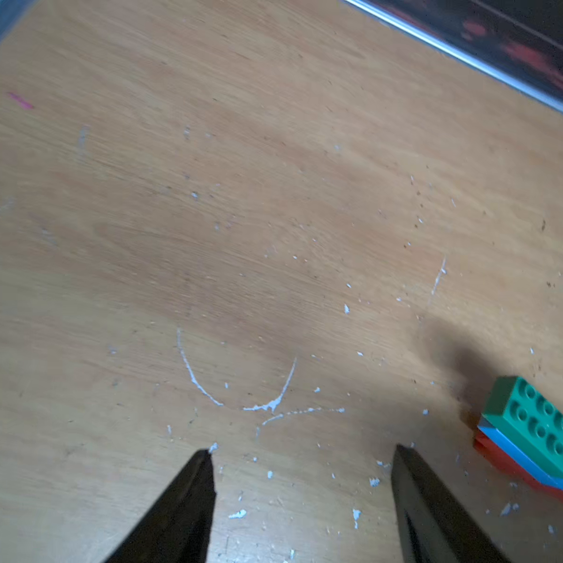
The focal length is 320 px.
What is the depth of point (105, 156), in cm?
27.1
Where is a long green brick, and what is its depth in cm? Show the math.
Location: (520, 413)
Edges: (519, 448), (555, 408)
Apparent span = √((555 − 519)² + (448 − 408)²) = 54 px
Physical span ≈ 3.5 cm
Distance from the camera = focal length × physical span / apparent span = 320 × 3.5 / 54 = 20.7 cm
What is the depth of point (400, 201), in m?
0.330
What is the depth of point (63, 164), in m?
0.261
